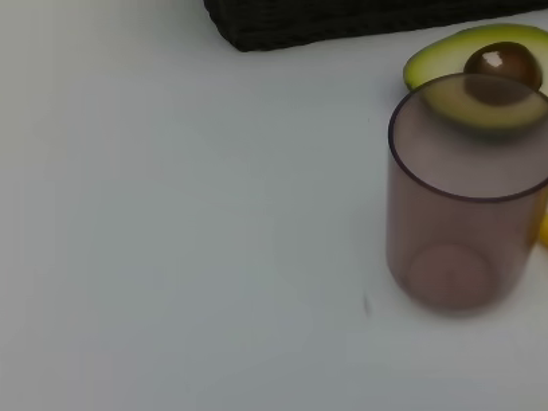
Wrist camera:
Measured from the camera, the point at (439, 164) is 0.35m away.
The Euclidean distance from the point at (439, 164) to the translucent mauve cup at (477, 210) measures 0.05m.
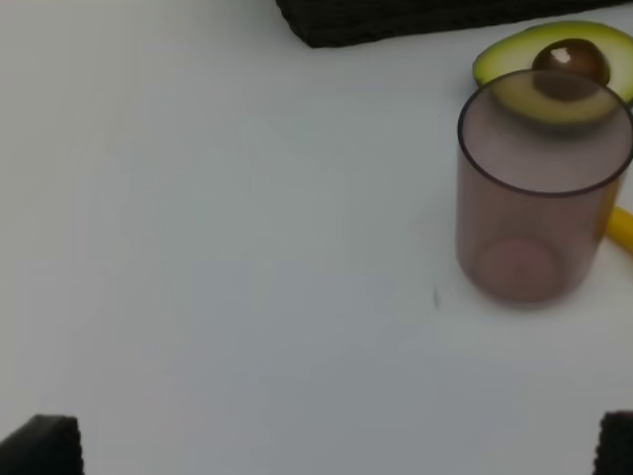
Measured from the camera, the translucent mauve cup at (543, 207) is 0.30m away.
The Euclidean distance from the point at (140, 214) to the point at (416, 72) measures 0.18m.
